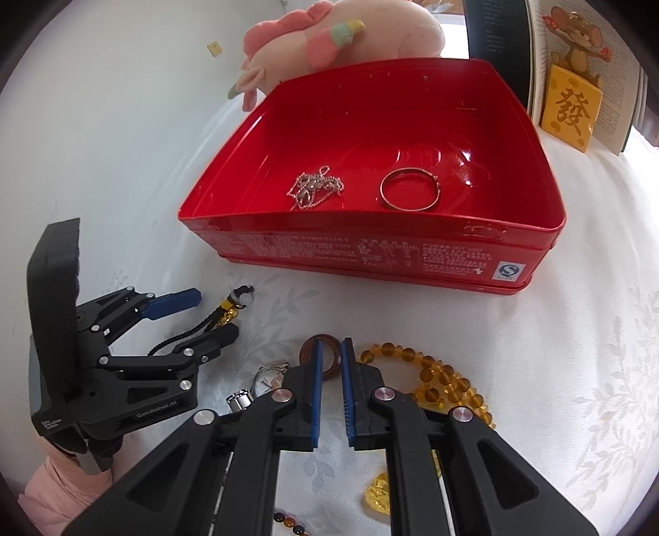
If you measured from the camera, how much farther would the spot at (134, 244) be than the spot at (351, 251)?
0.21 m
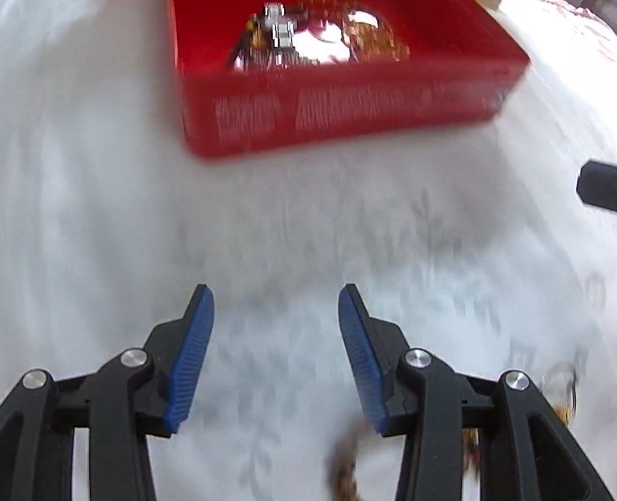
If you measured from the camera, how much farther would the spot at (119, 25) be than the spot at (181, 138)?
0.04 m
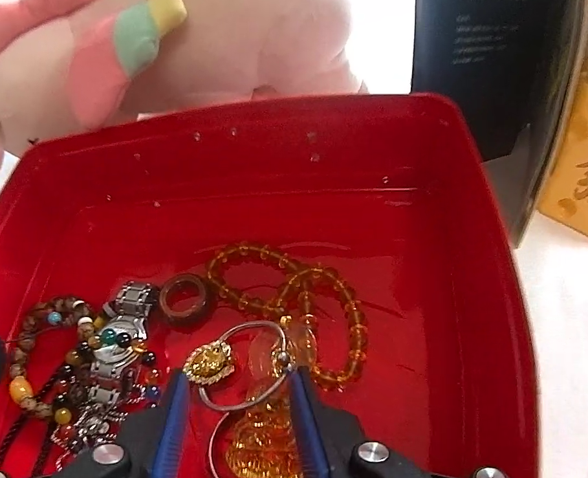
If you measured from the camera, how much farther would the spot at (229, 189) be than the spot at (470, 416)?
0.10 m
